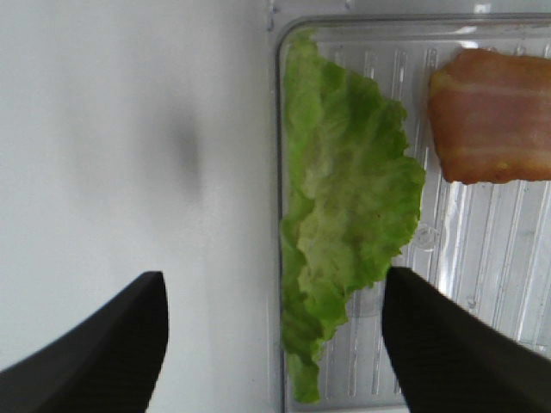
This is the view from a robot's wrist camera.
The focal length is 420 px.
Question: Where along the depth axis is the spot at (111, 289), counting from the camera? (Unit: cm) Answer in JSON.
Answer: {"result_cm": 18.5}

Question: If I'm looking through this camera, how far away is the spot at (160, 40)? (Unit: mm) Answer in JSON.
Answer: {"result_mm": 154}

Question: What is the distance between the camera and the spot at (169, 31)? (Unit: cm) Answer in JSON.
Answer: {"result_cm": 15.3}

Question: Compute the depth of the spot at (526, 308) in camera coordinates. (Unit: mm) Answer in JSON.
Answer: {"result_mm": 199}

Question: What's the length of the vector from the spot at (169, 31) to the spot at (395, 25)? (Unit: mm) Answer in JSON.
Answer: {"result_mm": 82}

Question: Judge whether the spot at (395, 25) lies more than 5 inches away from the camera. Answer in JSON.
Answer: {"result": true}

